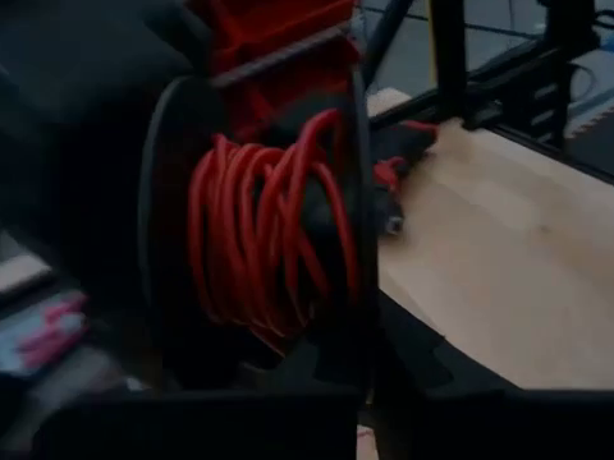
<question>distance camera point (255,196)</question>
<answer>0.103 meters</answer>
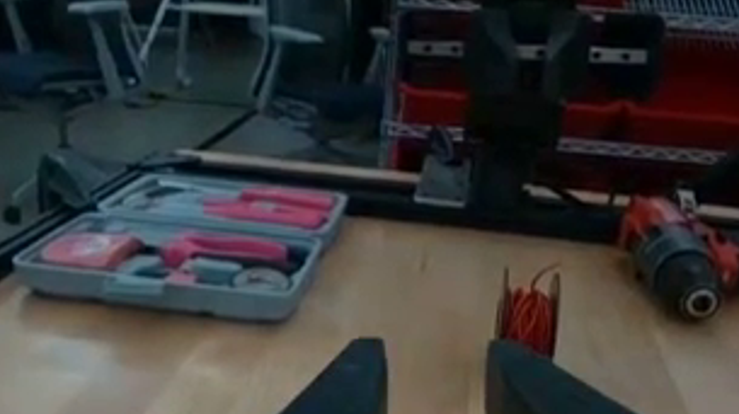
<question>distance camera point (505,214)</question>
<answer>0.756 meters</answer>
